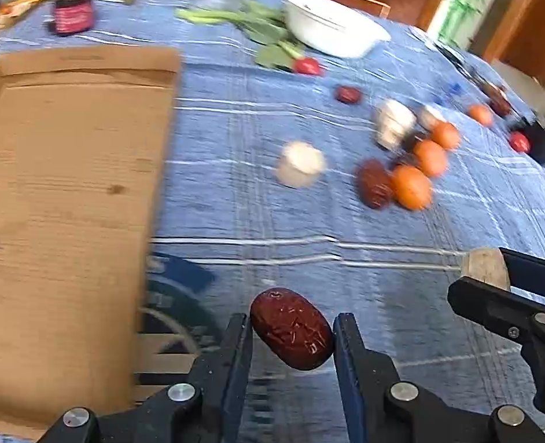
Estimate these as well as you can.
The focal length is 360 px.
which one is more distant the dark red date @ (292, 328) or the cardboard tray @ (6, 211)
the cardboard tray
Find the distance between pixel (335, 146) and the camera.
approx. 11.9in
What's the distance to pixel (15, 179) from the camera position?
approx. 8.2in
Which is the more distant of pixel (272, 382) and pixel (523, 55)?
pixel (523, 55)
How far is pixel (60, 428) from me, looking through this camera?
approx. 2.3in
